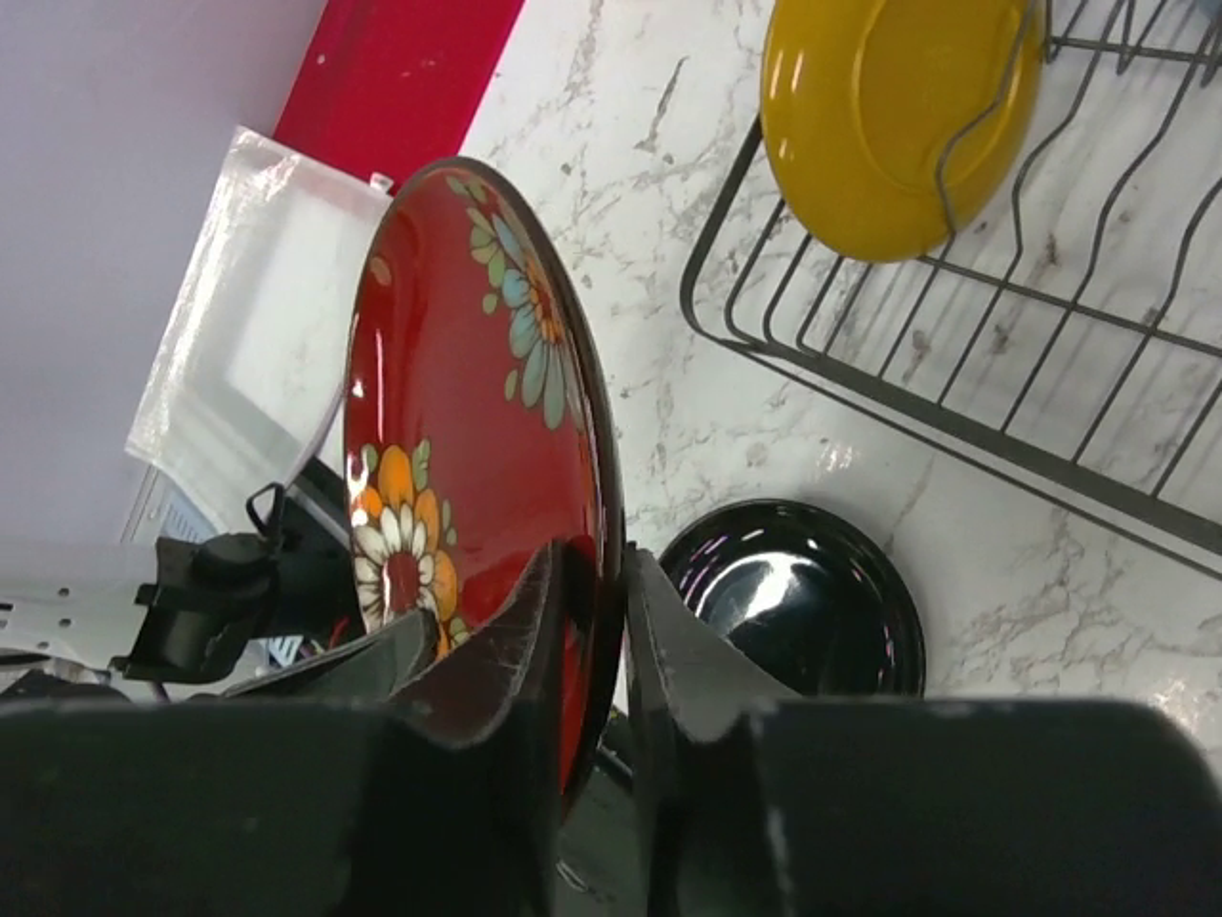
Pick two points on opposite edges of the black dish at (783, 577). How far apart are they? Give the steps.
Real size ≈ 13.0 cm
Edge pixels: (709, 515), (921, 690)
Apparent size = √((921 − 709)² + (690 − 515)²) = 275 px
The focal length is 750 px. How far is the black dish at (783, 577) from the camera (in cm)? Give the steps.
Depth = focal length × real size ÷ apparent size = 750 × 13.0 ÷ 275 = 35.5 cm
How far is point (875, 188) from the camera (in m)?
0.31
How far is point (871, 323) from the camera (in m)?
0.38
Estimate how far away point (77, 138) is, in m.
0.59
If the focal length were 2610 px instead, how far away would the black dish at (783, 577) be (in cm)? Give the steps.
Depth = focal length × real size ÷ apparent size = 2610 × 13.0 ÷ 275 = 123.4 cm
